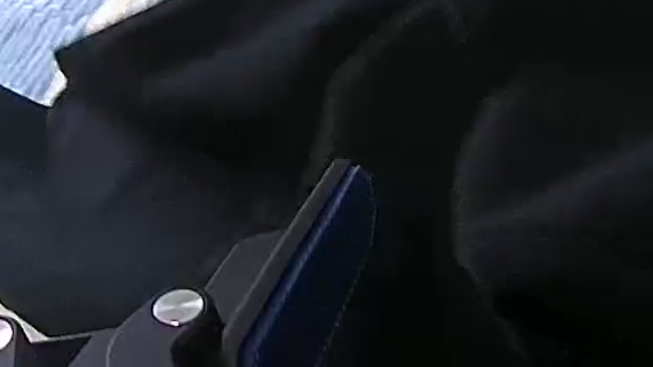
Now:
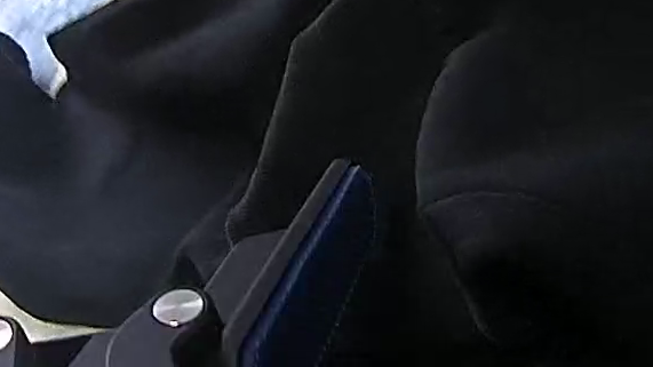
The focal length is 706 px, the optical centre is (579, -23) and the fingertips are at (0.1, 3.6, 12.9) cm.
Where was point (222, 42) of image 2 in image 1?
[241, 70]
